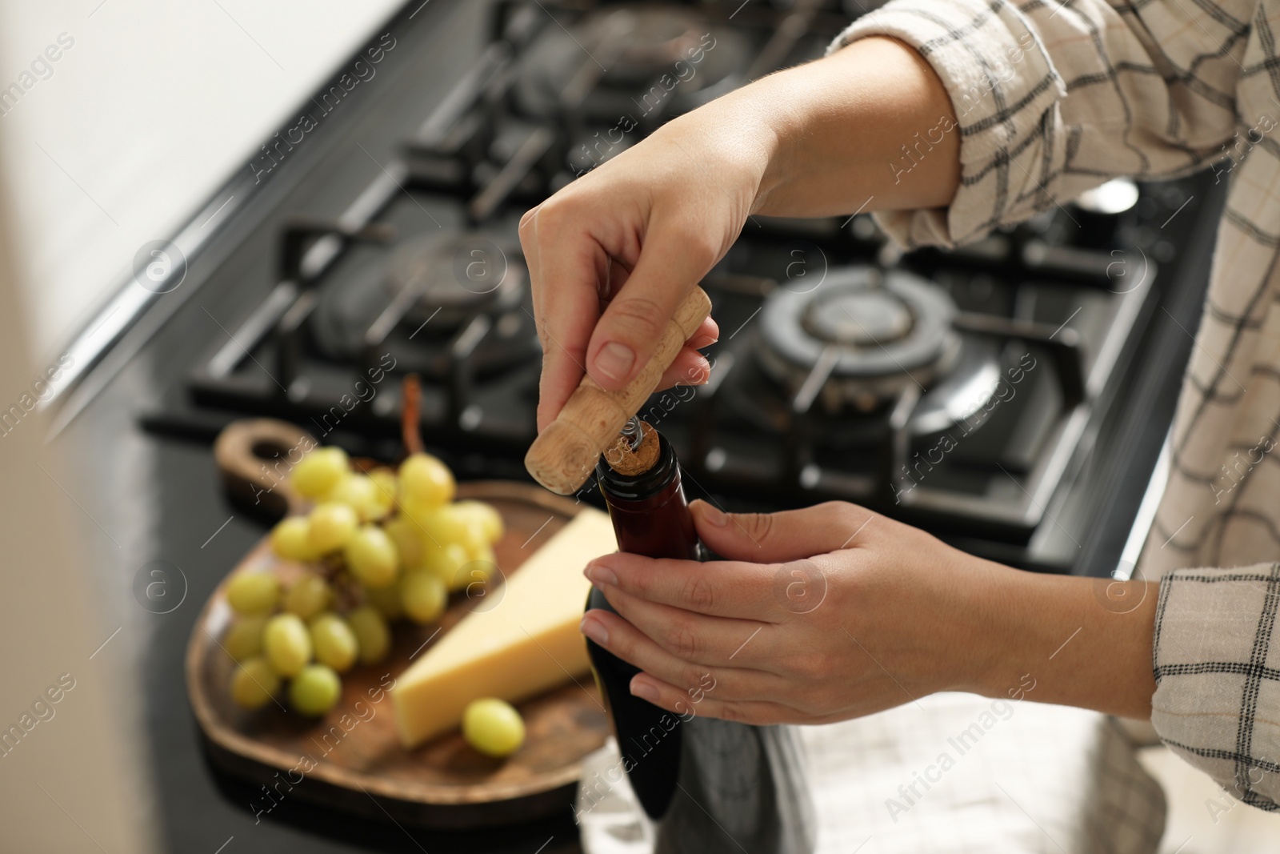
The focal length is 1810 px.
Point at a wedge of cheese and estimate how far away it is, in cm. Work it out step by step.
Location: (509, 638)
Opposite edges: (401, 740), (614, 538)
Size in pixels = sqrt((614 - 401)^2 + (740 - 538)^2) = 294 px
True size ≈ 16.6 cm
Distance = focal length * true size / size in pixels = 1810 * 16.6 / 294 = 102.2 cm
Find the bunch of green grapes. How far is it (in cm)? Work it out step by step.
Location: (352, 576)
Opposite edges: (232, 689), (452, 482)
Size in pixels = sqrt((452 - 232)^2 + (689 - 482)^2) = 302 px
True size ≈ 17.3 cm
Distance = focal length * true size / size in pixels = 1810 * 17.3 / 302 = 103.7 cm
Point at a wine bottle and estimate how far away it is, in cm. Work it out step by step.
Location: (663, 538)
Opposite edges: (644, 422), (648, 815)
Size in pixels = sqrt((648 - 644)^2 + (815 - 422)^2) = 393 px
True size ≈ 17.0 cm
Distance = focal length * true size / size in pixels = 1810 * 17.0 / 393 = 78.3 cm
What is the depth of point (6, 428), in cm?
51.7
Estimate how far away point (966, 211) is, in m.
0.902
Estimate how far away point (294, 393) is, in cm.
118.0
